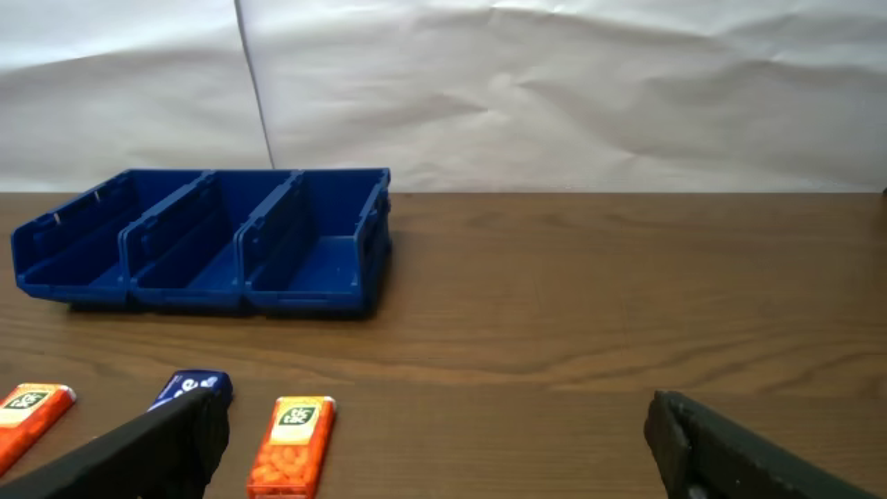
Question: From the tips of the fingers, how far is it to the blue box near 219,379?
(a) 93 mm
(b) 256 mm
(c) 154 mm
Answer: (b)

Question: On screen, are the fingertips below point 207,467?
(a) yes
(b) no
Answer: (b)

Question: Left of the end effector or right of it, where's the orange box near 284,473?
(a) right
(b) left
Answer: (b)

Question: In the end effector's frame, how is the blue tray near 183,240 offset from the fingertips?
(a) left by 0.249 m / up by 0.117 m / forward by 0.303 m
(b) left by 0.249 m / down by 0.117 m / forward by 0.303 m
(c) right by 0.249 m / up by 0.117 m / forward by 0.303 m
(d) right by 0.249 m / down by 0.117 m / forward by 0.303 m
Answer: (b)

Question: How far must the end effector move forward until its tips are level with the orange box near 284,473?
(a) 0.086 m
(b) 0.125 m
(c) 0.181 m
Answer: (a)

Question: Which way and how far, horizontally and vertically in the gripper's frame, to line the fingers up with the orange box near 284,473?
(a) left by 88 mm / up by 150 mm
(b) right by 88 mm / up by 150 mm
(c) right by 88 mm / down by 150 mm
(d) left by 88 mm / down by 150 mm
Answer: (d)

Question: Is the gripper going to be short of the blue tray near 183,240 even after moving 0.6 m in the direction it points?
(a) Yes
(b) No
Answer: (b)

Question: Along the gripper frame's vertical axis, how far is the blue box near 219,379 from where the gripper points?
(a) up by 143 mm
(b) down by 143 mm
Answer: (b)

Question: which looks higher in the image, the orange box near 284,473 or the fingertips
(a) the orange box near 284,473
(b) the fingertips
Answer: (b)

